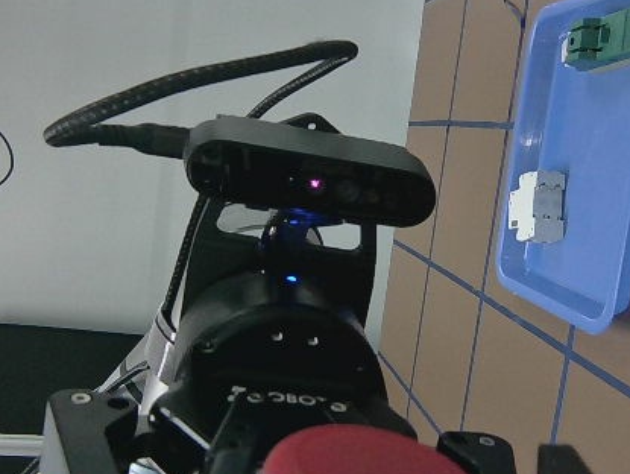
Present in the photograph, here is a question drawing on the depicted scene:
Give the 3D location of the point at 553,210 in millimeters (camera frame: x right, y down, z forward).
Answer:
(262, -29, 768)

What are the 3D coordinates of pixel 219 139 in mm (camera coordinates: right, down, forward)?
(-30, -31, 224)

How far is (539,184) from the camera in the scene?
76.9 centimetres

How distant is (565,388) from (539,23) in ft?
1.364

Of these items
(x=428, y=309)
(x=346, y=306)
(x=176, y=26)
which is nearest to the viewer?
(x=346, y=306)

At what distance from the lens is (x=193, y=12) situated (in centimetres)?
210.4

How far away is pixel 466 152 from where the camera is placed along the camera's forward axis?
106.9cm

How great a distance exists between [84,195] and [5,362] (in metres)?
0.556

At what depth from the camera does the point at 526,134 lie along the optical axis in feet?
2.758

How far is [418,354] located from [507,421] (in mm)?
353

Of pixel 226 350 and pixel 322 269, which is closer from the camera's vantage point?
pixel 226 350

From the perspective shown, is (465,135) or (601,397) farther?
(465,135)

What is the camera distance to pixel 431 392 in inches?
44.66

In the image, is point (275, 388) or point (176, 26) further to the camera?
point (176, 26)

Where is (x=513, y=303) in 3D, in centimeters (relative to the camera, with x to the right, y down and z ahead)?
(24.9, 8.3, 87.7)

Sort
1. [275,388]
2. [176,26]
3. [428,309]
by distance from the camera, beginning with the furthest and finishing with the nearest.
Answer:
1. [176,26]
2. [428,309]
3. [275,388]

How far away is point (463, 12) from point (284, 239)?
3.225 ft

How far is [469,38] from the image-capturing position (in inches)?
43.14

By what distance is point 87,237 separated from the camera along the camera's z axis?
7.134ft

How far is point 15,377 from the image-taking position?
2.166m

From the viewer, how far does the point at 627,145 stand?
0.664 m

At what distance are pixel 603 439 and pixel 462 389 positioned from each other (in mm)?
354

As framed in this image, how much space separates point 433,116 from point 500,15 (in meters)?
0.275
